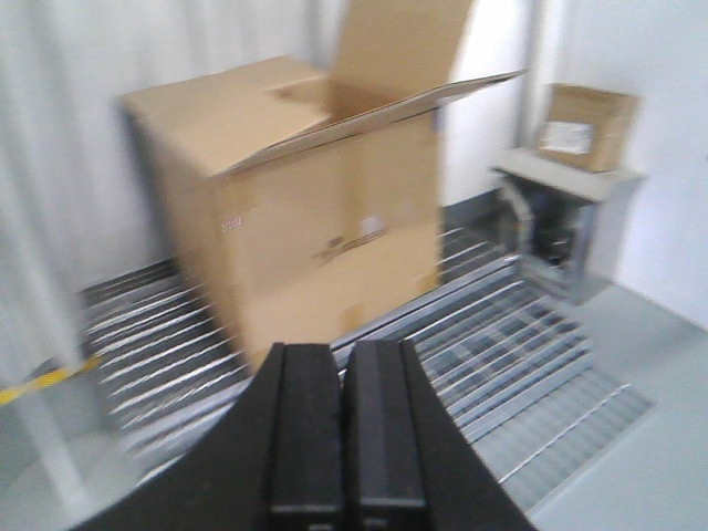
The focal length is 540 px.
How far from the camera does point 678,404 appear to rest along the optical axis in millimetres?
1239

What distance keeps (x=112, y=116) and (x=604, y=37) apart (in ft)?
4.227

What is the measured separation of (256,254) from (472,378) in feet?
1.812

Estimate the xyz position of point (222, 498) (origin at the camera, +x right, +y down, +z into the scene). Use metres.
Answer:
(-0.015, 0.033, 0.070)

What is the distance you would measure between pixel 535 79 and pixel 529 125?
17.4 centimetres

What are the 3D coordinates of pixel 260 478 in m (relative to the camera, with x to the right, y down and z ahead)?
(-0.011, 0.033, 0.075)

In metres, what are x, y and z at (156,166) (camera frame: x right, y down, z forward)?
(-0.420, -0.167, 1.243)

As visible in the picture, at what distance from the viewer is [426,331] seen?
125.7cm

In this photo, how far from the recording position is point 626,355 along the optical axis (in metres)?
1.382

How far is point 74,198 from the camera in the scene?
1.409 m

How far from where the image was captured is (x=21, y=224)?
1267 mm

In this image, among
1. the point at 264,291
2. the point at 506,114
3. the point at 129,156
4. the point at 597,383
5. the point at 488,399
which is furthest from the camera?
the point at 506,114

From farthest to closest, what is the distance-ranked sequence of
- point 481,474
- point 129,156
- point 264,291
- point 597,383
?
point 129,156 → point 597,383 → point 264,291 → point 481,474

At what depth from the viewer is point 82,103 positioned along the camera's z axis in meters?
1.320

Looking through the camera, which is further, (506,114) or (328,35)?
(506,114)

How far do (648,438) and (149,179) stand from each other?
4.434 feet

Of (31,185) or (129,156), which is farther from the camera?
(129,156)

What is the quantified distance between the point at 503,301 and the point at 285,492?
4.371 feet

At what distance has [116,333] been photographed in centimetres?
126.3

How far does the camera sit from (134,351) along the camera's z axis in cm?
119.7

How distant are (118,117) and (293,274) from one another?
0.695 metres

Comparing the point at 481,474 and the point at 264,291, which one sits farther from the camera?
the point at 264,291

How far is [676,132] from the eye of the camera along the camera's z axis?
53.68 inches
